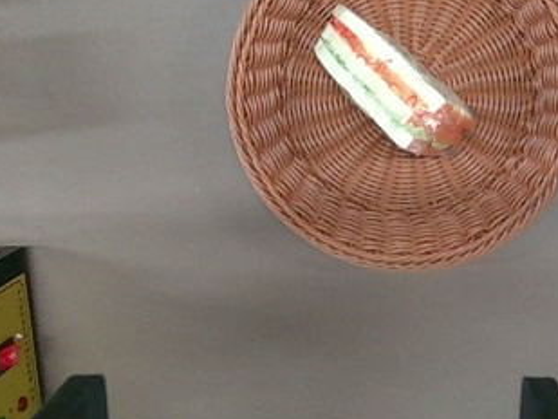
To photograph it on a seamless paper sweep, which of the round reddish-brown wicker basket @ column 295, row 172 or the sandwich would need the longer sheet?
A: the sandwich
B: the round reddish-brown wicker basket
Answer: B
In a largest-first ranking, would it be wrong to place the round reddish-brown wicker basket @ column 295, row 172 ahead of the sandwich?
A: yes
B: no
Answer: B
